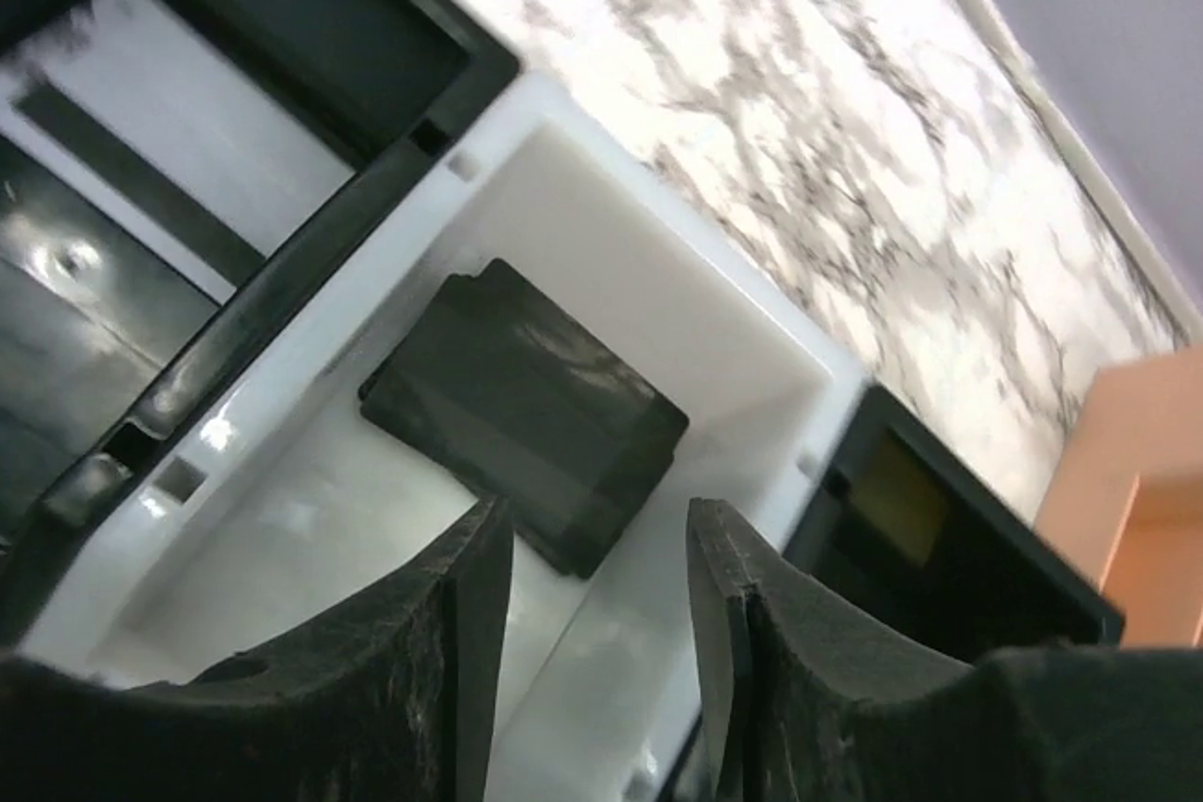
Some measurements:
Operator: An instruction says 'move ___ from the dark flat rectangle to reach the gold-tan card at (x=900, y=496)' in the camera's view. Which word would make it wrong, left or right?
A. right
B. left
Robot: B. left
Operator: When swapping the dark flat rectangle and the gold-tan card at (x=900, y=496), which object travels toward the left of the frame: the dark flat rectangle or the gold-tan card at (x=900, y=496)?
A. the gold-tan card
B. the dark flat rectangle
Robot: A. the gold-tan card
